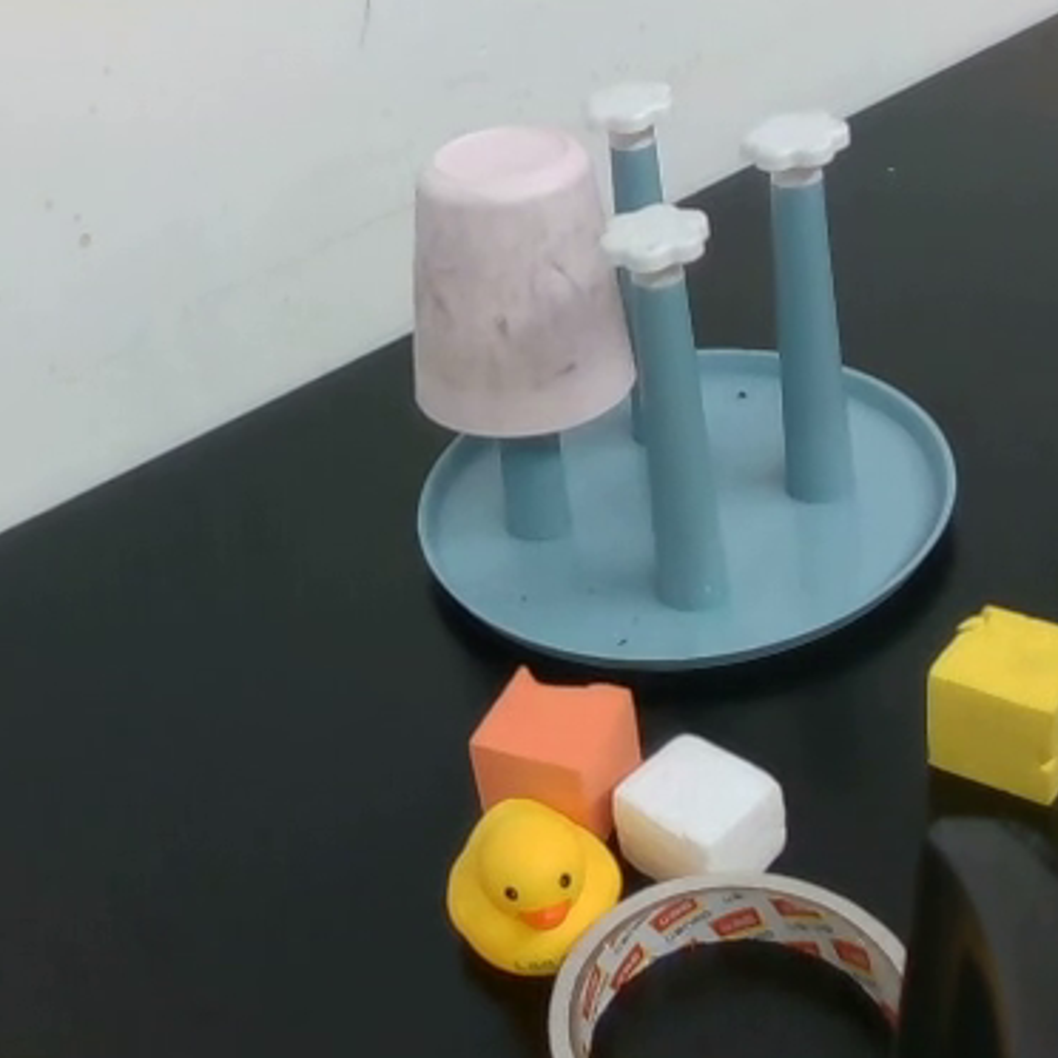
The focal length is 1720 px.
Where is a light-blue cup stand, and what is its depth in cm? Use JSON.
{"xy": [610, 598], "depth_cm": 59.9}
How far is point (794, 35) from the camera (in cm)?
88.5
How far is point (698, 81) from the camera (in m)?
0.855
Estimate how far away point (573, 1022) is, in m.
0.427
